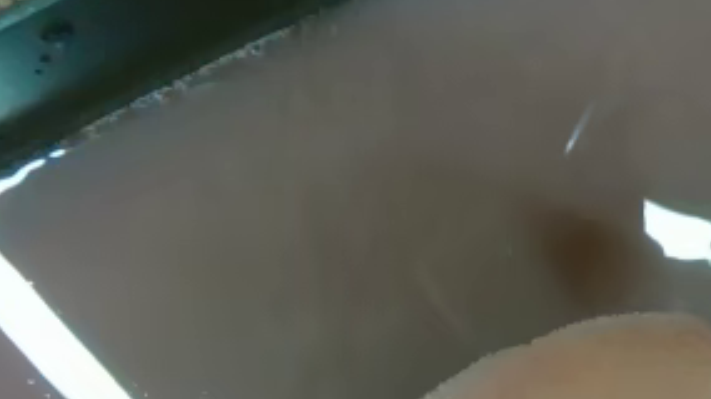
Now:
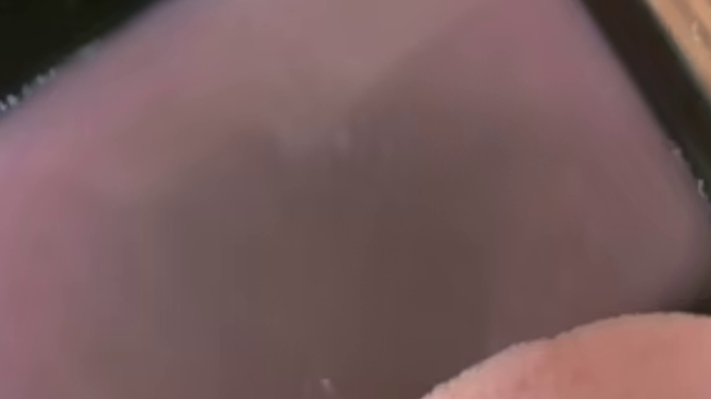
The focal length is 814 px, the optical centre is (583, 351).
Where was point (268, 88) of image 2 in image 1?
[653, 189]
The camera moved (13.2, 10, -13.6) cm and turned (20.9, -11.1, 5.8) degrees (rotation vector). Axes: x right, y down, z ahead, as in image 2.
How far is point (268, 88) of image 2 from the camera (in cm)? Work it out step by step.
Match in image 1: (653, 189)
Lens distortion: small
Corrected for the turn = (653, 189) rotated by (-20.9, 11.1, -5.8) degrees = (815, 475)
Shift in x = 815 - 268 = 547 px
Pixels from centre = 815 - 583 = 232 px
Depth = (focal length × move right - pixels from centre × move ahead) / shift = (814 × 13.2 - 232 × (-13.6)) / 547 = (10744.8 - (-3155.2)) / 547 = 13900 / 547 = 25.4 cm
